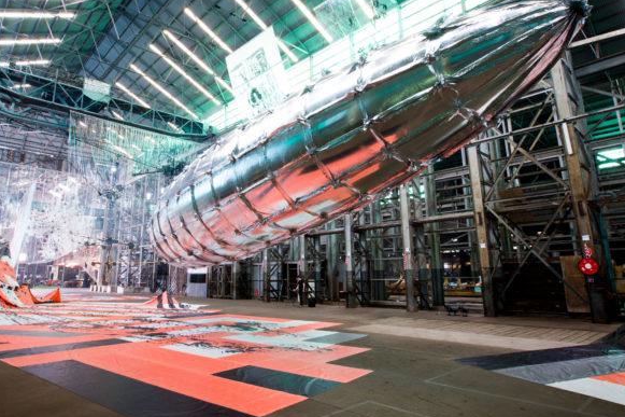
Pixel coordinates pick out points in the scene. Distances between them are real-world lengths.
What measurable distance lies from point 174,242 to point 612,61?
18503 mm

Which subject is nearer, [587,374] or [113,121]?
[587,374]

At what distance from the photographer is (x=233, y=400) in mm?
3346

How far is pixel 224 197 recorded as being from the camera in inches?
142

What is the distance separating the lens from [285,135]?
313 cm

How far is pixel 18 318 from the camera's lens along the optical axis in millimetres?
9358

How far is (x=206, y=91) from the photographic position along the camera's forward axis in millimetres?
25894

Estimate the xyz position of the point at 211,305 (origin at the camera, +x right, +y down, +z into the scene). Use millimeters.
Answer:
(-4836, 4527, 17158)

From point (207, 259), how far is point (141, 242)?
68.1 feet

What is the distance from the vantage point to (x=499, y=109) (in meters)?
3.05

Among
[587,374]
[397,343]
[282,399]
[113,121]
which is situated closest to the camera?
[282,399]

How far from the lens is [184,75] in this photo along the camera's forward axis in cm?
2541

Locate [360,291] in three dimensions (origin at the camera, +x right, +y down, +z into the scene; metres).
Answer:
(2.20, 3.94, 18.35)

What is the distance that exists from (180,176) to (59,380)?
8.62 ft

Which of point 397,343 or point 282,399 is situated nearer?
point 282,399

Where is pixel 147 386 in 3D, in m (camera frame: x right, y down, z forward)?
(-1.69, 1.80, 3.68)

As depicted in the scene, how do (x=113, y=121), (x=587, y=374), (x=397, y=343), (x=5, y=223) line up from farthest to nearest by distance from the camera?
(x=5, y=223) → (x=113, y=121) → (x=397, y=343) → (x=587, y=374)

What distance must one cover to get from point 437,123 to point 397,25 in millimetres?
17142

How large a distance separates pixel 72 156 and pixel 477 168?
2301cm

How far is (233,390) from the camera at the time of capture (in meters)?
3.65

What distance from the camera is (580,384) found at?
14.3 ft

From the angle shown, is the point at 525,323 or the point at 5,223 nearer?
the point at 525,323

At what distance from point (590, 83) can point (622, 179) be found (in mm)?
6217
